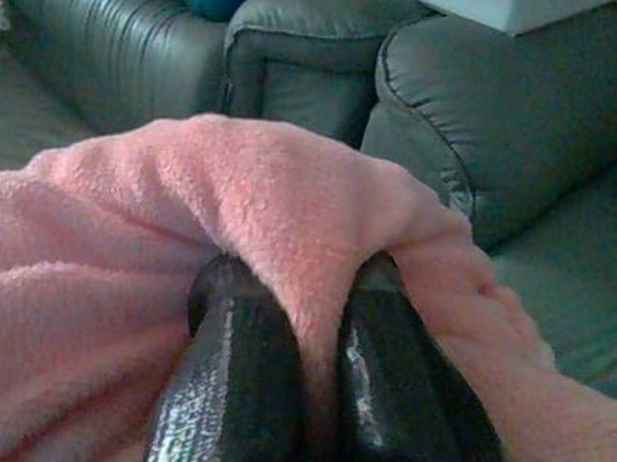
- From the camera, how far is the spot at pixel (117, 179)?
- 10.3 cm
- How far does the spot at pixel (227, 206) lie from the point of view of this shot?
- 8.9 cm
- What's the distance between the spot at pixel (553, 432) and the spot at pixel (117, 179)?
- 8.0 cm
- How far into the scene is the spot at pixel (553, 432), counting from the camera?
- 8.0 cm
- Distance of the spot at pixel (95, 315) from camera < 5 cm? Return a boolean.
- false
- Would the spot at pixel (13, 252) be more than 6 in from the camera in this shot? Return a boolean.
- false
